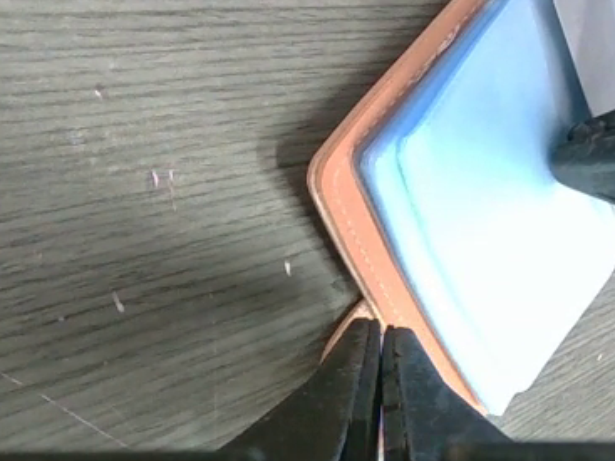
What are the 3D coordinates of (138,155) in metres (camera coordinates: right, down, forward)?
(-0.027, -0.012, 0.121)

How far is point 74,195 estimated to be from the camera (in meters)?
0.12

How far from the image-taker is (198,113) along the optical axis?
125 mm

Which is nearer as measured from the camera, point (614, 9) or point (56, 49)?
point (56, 49)

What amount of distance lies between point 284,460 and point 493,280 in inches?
4.35

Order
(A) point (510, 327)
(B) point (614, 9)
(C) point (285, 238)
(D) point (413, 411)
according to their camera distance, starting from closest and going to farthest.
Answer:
(D) point (413, 411) < (C) point (285, 238) < (B) point (614, 9) < (A) point (510, 327)

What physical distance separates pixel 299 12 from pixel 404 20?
1.02 inches

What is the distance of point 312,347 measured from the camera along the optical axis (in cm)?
15.6

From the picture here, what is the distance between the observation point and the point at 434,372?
111 millimetres

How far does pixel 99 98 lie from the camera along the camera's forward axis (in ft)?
0.38

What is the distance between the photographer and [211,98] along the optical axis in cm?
12.6

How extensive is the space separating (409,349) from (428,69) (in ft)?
0.20

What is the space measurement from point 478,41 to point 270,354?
0.257 ft

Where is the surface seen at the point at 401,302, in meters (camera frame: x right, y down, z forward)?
(0.022, 0.016, 0.162)

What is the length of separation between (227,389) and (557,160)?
97mm

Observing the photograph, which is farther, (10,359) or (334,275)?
(334,275)

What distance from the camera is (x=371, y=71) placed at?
0.14 metres

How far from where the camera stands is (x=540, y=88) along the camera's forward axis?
167 millimetres

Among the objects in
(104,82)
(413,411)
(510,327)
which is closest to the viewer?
(413,411)

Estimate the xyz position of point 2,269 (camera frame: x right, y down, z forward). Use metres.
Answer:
(-0.045, 0.006, 0.113)

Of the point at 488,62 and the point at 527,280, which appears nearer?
the point at 488,62

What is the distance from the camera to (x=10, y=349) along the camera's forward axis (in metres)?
0.12
